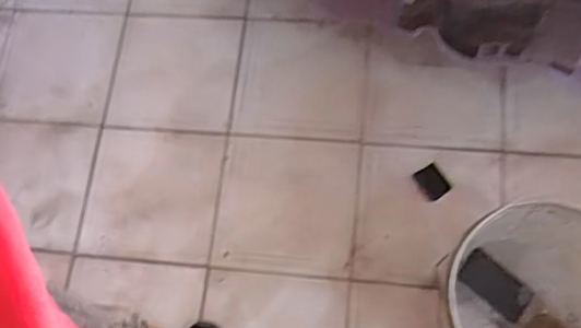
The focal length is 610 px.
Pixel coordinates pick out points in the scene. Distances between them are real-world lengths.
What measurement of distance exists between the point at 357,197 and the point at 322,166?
0.098 m

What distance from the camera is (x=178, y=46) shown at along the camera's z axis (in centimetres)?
141.5

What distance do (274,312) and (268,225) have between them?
17.4cm

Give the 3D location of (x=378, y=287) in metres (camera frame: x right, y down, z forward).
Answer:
(0.175, 0.245, 1.222)

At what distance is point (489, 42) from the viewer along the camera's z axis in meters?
1.077

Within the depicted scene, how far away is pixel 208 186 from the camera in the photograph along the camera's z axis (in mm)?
1313

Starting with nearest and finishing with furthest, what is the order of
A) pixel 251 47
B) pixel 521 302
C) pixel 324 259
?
pixel 521 302
pixel 324 259
pixel 251 47

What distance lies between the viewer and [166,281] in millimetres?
1264

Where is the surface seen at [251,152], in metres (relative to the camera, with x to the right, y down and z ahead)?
(-0.084, -0.025, 1.328)

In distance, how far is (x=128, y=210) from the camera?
1.296m

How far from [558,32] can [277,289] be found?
2.327 ft

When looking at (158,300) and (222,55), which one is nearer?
(158,300)

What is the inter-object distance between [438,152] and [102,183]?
28.62 inches

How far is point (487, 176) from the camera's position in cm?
126.5

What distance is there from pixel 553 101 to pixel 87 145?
40.65 inches

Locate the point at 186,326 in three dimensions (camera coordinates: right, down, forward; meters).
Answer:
(-0.211, 0.328, 1.242)

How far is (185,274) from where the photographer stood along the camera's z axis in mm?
1266

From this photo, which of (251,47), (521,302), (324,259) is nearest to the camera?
(521,302)

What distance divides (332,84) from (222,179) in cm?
31.9

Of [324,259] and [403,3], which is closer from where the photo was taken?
[403,3]

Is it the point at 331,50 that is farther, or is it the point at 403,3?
the point at 331,50

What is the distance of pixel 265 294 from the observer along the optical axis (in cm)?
124.3

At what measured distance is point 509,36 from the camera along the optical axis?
1.056m
